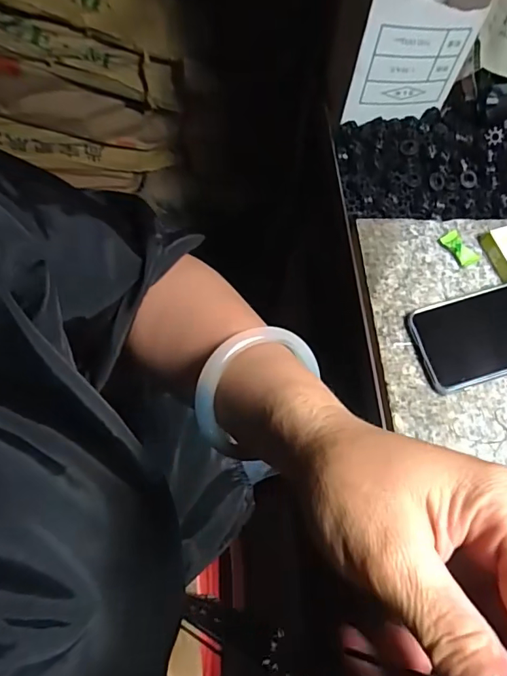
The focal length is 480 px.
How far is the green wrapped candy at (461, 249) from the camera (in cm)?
44.1
